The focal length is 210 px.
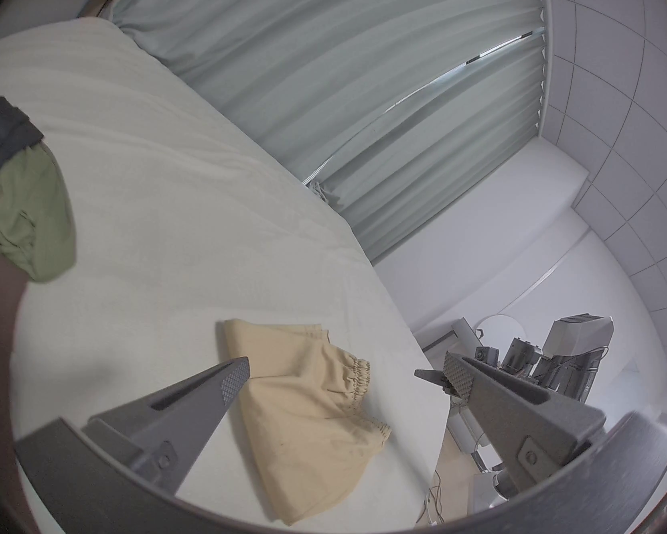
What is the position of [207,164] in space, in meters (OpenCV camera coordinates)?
(-0.309, -0.246, 0.430)

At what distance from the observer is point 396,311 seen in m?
1.14

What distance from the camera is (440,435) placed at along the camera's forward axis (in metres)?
0.55

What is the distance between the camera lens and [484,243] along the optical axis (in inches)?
69.62

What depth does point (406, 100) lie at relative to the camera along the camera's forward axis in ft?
3.27

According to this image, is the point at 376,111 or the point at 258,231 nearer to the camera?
the point at 258,231

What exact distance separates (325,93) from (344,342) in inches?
44.66

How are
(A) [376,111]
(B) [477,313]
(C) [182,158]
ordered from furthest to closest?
(B) [477,313] → (A) [376,111] → (C) [182,158]

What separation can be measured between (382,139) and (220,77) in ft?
3.30

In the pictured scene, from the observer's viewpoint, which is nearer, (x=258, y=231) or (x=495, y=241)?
(x=258, y=231)

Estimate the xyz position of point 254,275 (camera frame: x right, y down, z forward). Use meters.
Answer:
(-0.141, 0.016, 0.362)

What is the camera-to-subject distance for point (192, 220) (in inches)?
11.84

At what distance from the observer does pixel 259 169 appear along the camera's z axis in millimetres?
718

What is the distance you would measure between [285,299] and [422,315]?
1.88 meters

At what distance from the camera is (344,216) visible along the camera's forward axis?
1702mm

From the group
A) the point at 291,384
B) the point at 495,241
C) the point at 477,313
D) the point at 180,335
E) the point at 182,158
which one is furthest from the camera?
the point at 477,313

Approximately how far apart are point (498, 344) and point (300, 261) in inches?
101.33

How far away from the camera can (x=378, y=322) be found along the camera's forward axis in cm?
76.1

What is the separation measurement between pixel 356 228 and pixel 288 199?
1.11 m

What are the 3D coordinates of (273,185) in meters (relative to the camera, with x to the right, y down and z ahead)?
(-0.234, -0.311, 0.754)

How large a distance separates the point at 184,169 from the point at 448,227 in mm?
2232

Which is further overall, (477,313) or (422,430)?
(477,313)

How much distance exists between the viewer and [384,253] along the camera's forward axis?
7.497 ft
